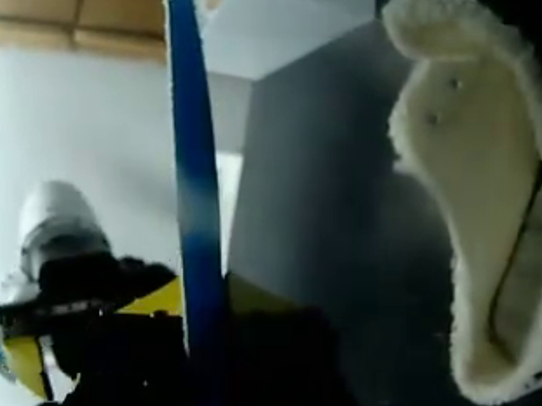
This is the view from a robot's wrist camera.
For my depth test, please say which of the point at [361, 365] and the point at [487, 204] is the farther object.
Answer: The point at [361, 365].
How far from the camera would you say the point at [196, 108] is (centimeters)?
Answer: 8.7 cm.
Depth to the insole located at [190, 220], please. Answer in centimeters.
Answer: 8.2 cm.
quick check: the point at [387, 382] or the point at [13, 94] closer to cam?
Answer: The point at [387, 382].
Estimate how far from the lens the point at [304, 75] is. Answer in centimeters.
Answer: 47.0 cm.
how far is it the point at [377, 236] to the insole located at [190, 220]
Answer in centimeters.
Answer: 25.4 cm.
What is the depth value of the point at [377, 236] (centimeters)?
Answer: 30.9 cm.
The point at [304, 75] and the point at [487, 204]: distance (centimeters)?
Answer: 36.9 cm.
